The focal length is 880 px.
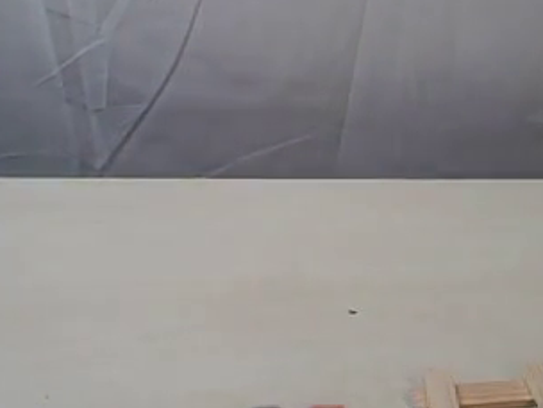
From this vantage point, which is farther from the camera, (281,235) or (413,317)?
(281,235)

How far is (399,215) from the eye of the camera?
759 millimetres

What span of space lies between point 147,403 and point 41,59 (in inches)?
17.11

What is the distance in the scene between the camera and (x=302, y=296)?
63.8cm

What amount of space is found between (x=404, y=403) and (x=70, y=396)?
0.675 ft

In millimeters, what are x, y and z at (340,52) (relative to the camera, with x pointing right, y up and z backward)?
(68, 149, -872)

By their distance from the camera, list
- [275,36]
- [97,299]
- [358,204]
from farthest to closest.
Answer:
[275,36]
[358,204]
[97,299]

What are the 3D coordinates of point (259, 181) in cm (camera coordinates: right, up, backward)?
(-1.0, 2.0, -78.0)

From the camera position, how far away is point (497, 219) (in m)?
0.780

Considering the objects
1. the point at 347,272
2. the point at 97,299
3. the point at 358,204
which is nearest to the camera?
the point at 97,299

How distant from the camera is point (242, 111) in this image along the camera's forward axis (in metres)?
0.898

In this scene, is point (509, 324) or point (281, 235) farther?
point (281, 235)

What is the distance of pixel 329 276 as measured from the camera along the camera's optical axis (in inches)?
26.12

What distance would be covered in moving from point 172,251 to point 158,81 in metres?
0.258

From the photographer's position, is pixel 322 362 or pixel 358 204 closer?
pixel 322 362

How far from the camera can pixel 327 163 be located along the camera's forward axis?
3.113 ft

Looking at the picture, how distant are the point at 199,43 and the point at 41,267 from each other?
0.313 metres

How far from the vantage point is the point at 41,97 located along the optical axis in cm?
86.6

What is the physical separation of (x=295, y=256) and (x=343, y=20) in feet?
0.924

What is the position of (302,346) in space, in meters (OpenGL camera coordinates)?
(0.021, -0.096, -0.587)

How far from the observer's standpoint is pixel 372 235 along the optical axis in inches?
28.59

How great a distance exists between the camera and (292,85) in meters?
0.887

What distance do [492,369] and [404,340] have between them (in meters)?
0.062
